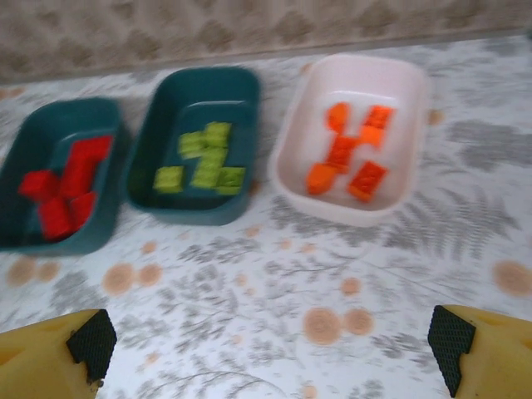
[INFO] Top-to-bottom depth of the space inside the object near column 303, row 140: 61 mm
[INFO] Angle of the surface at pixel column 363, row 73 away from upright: 15 deg
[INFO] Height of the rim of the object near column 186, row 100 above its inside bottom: 62 mm
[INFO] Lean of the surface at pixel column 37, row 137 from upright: 6 deg
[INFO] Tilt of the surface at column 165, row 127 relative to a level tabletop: 77 deg
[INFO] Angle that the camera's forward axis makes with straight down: 30 deg
